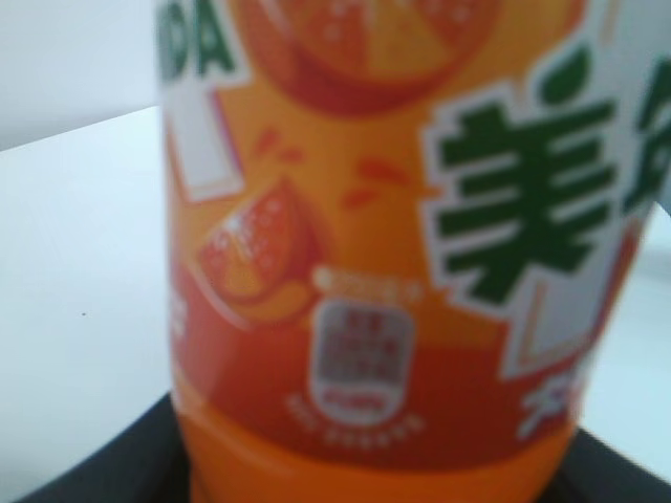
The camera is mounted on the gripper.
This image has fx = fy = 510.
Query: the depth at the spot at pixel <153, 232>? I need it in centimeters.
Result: Roughly 36 cm from the viewpoint.
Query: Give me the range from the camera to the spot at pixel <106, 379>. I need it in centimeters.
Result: About 25 cm.
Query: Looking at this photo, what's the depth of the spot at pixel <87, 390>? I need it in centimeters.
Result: The spot at pixel <87, 390> sits about 24 cm away.
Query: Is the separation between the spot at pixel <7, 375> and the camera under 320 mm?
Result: yes
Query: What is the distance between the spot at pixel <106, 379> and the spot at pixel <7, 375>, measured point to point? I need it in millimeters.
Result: I'd say 43 mm.
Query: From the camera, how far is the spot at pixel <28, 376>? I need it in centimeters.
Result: It's roughly 24 cm from the lens.
